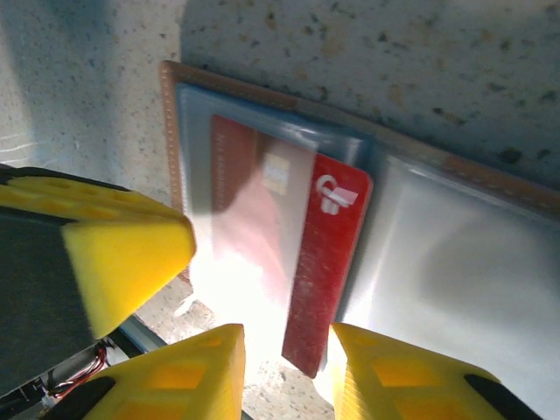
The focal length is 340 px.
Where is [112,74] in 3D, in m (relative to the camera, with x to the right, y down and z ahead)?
(-0.077, -0.063, 0.155)

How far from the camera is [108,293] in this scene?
0.314 feet

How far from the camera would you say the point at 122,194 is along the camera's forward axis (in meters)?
0.128

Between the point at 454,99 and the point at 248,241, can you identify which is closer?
the point at 454,99

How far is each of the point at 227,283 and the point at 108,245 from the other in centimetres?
5.6

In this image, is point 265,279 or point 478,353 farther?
point 265,279

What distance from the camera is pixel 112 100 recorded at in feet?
0.538

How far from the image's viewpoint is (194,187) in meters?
0.131

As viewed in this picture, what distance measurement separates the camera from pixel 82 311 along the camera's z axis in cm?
9.4

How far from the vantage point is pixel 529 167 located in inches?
2.68

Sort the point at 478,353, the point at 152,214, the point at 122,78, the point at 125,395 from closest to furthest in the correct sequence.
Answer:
the point at 125,395 < the point at 478,353 < the point at 152,214 < the point at 122,78

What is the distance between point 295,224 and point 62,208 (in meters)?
0.068

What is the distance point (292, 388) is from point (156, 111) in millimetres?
140

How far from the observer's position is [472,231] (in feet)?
0.233

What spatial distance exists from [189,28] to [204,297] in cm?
11.0

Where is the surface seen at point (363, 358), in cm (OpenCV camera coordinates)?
(1.7, 3.0, 7.0)

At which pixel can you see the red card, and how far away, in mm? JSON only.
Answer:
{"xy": [328, 236], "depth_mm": 95}

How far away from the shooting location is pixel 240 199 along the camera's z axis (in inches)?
4.54
